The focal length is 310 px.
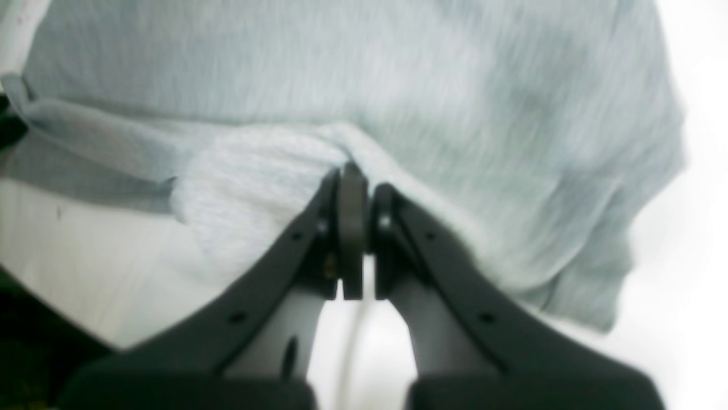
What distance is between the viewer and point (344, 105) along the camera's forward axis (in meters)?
0.23

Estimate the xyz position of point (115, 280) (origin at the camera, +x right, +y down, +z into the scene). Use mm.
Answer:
(-244, 73, 302)

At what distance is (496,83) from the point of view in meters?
0.20

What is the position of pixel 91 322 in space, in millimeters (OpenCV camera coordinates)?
(-270, 115, 304)

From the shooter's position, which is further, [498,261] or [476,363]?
[498,261]

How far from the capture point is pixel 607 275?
6.17 inches

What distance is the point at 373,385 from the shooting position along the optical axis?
204 mm

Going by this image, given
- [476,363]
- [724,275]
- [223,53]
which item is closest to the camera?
[476,363]

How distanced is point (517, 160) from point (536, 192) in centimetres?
2.5

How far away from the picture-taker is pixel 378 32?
23.7 cm

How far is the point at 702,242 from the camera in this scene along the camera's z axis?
0.16 metres

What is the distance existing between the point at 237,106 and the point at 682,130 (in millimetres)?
311

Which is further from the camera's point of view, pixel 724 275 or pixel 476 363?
pixel 724 275

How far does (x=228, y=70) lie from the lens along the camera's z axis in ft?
0.93

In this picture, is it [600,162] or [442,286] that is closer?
[442,286]

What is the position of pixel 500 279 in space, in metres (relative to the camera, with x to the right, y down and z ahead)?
(0.070, 0.038, 0.160)

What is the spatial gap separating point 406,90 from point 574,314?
16.7 cm

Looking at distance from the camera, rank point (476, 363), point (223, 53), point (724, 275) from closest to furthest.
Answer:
point (476, 363) < point (724, 275) < point (223, 53)

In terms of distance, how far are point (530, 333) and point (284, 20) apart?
301 mm

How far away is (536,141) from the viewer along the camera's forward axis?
7.54 inches

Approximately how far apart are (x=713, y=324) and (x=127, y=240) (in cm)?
43.8

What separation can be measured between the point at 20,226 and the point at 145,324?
248 mm

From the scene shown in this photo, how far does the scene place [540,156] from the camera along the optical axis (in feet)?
0.62
